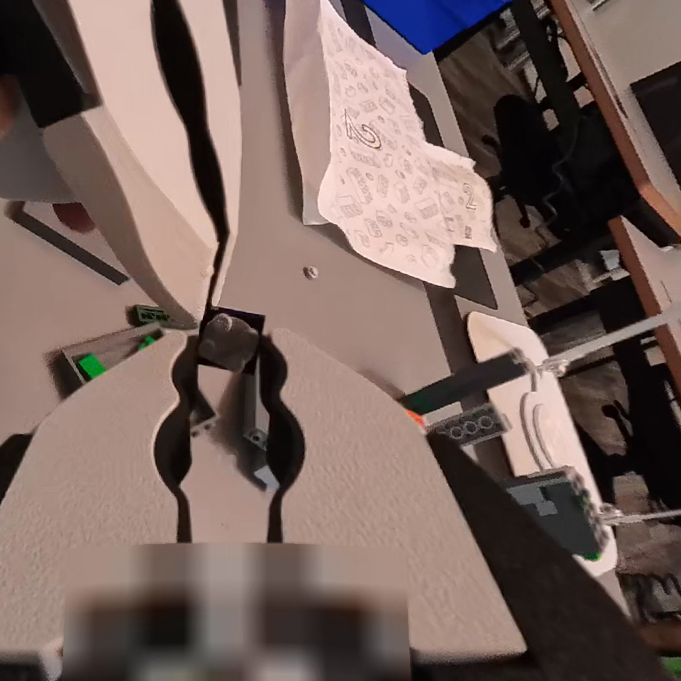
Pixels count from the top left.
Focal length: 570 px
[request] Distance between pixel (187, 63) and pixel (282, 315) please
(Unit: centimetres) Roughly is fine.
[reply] 19 cm
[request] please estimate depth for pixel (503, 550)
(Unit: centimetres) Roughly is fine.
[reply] 8 cm
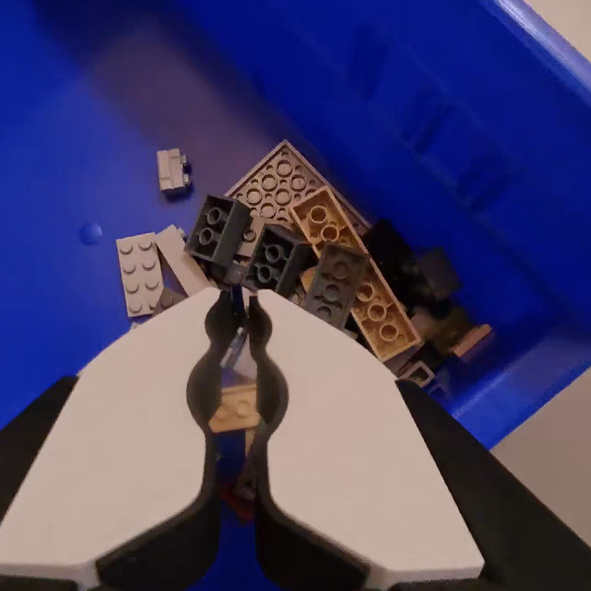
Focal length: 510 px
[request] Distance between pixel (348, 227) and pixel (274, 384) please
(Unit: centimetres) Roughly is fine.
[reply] 10 cm
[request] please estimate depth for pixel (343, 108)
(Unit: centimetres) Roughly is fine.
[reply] 18 cm
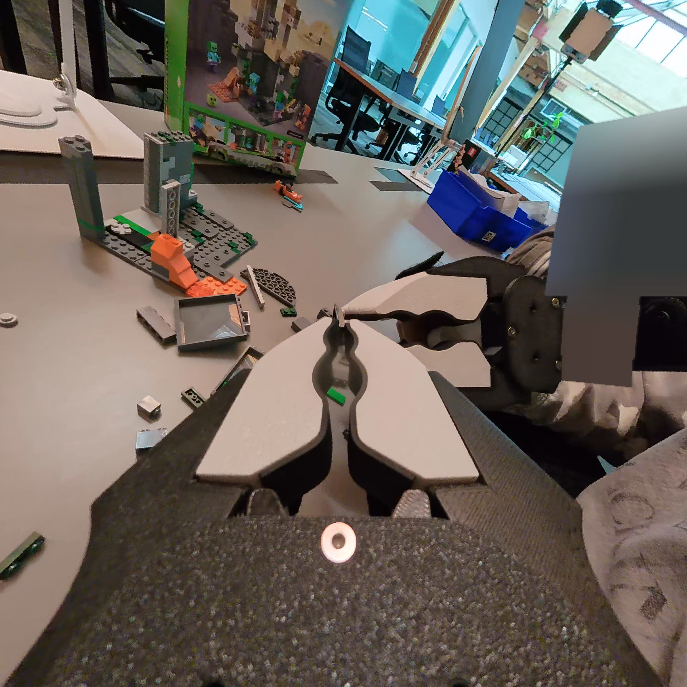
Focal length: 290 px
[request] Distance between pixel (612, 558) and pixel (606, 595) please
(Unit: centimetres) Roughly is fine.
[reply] 3 cm
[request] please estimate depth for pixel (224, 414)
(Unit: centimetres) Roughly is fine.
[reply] 8 cm
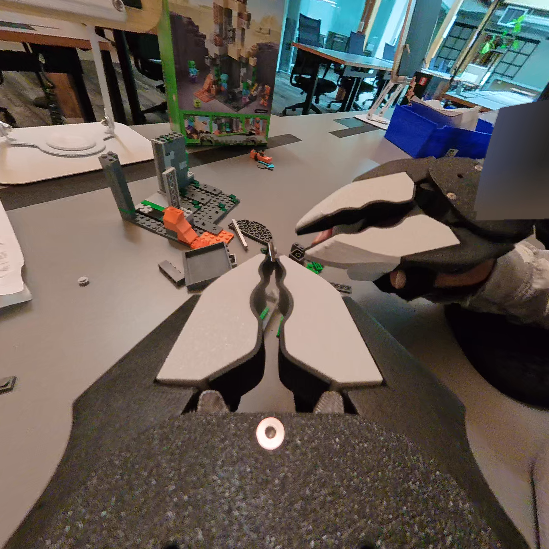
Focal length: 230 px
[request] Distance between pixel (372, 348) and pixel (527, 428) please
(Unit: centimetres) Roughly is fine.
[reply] 26 cm
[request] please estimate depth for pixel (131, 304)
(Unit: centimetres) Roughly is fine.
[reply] 21 cm
